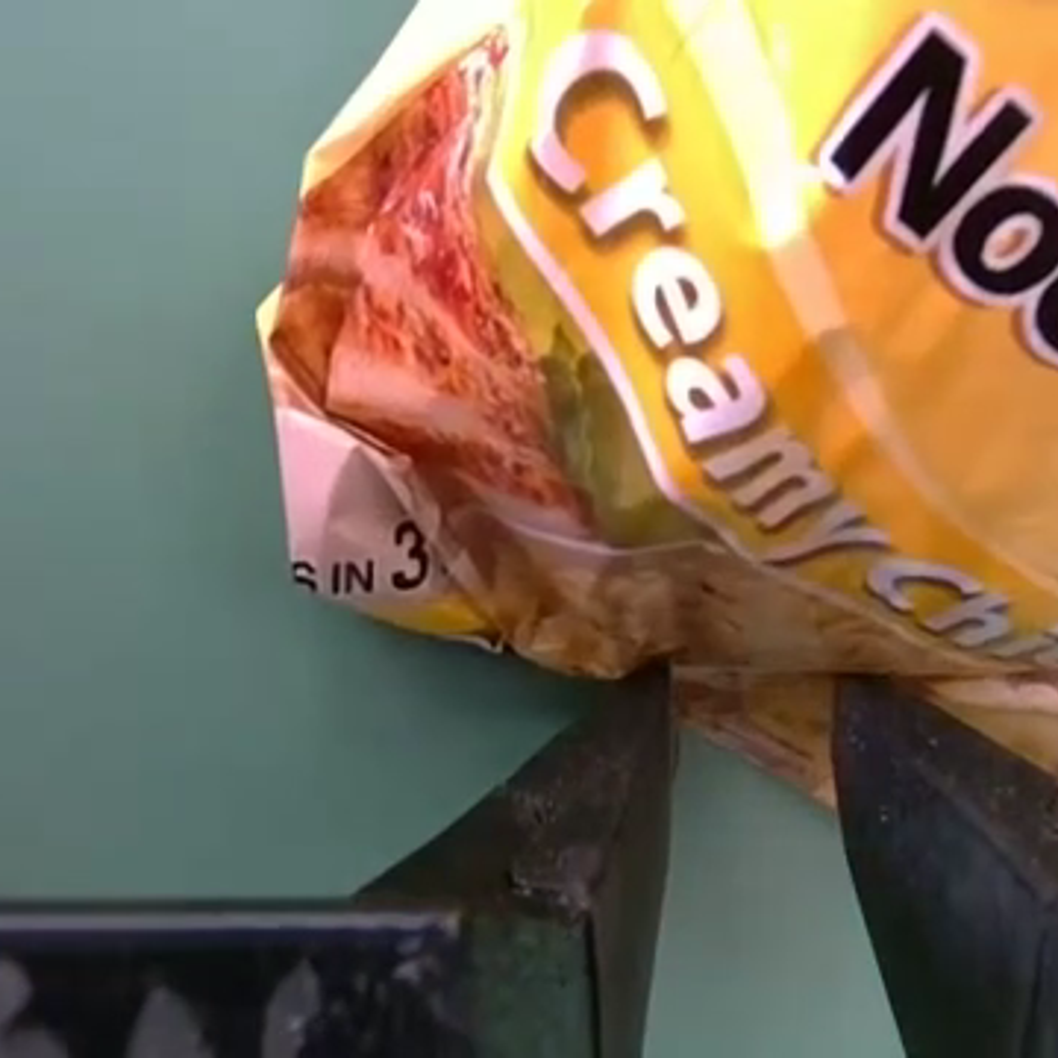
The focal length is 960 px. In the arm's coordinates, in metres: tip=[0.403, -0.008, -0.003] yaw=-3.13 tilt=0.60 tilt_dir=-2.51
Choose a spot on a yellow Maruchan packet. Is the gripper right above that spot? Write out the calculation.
Yellow Maruchan packet: pixel (1041, 383)
Spot straight below the gripper: (751, 704)
Gap right in the image: about -0.014 m (measured parallel to the ground, though from here the point appears right of the landing spot)
Gap up in the image: about 0.029 m
Image right, in the arm's axes = (cos(yaw), sin(yaw)) = (cos(-3.13), sin(-3.13)) = (-1.000, -0.012)
Image up, in the arm's axes = (-sin(yaw), cos(yaw)) = (0.012, -1.000)
Move = gap right * image right + gap up * image up = -0.014 * (-1.000, -0.012) + 0.029 * (0.012, -1.000) = (0.014, -0.029) m
Goal = tip + move = (0.403, -0.008) + (0.014, -0.029) = (0.417, -0.037) m
Length of the move = sqrt(0.014^2 + (-0.029)^2) = 0.032 m
Lined up (within 0.02 m)? 0.032 >= 0.02, so no
